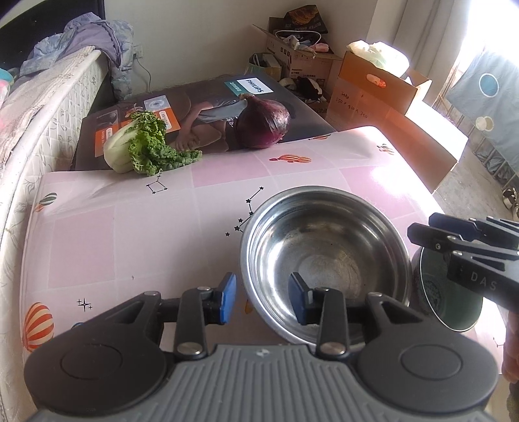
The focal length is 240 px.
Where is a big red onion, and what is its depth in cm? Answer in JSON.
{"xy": [263, 122], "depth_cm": 37.1}
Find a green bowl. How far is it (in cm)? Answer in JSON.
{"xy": [442, 299], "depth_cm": 21.9}
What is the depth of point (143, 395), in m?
0.039
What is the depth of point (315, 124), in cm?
49.4
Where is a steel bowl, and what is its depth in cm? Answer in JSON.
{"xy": [327, 235], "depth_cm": 21.9}
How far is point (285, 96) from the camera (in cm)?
55.9
